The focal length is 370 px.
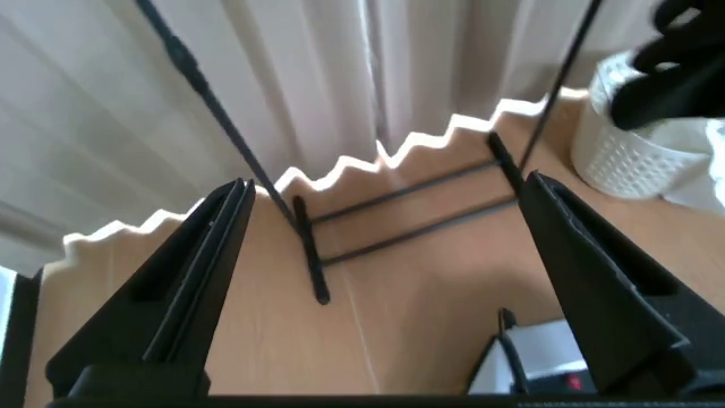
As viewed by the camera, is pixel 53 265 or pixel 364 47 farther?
pixel 53 265

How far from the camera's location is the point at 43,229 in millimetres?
1249

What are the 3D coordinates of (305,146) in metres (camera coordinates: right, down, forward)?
(-0.173, -0.184, 1.192)

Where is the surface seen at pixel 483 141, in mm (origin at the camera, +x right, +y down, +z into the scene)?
(469, -238, 1399)

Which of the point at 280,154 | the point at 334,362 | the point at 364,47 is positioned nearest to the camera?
the point at 364,47

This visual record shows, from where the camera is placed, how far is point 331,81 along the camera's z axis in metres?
1.051

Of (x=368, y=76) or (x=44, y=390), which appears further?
(x=44, y=390)

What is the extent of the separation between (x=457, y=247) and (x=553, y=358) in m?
0.467

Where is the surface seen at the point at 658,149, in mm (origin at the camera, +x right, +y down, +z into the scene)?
(771, -141, 941)

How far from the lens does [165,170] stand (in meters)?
1.143

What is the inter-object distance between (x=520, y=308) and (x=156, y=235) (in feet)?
4.256

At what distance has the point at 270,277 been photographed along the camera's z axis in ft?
4.148

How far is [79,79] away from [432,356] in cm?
113.4

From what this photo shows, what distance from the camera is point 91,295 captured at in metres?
1.305

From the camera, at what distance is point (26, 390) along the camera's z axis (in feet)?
3.850

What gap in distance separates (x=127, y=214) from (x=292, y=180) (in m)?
0.604

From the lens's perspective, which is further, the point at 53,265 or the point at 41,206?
the point at 53,265

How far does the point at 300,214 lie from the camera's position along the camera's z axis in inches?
52.33

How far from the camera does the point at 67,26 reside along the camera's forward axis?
0.710 meters

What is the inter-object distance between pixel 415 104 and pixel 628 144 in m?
0.626

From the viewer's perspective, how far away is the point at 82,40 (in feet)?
2.426

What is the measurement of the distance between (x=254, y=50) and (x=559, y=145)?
1.097 m

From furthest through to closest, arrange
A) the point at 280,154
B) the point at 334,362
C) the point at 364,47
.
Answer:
1. the point at 280,154
2. the point at 334,362
3. the point at 364,47
